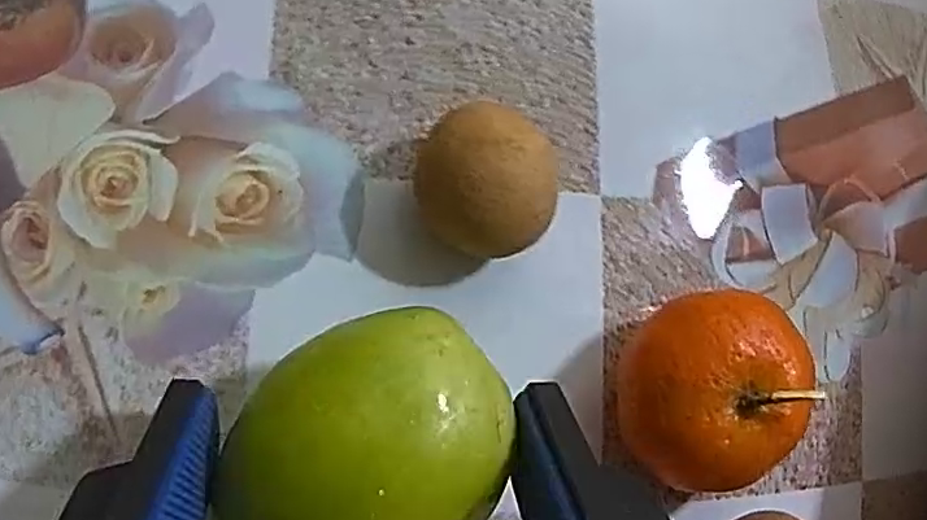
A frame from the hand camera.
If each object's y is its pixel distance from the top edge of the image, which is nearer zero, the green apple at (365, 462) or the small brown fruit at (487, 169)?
the small brown fruit
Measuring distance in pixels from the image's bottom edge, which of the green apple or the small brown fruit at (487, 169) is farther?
the small brown fruit
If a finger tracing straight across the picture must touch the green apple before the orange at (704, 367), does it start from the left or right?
left
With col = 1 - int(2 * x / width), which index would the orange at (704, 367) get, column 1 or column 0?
column 0
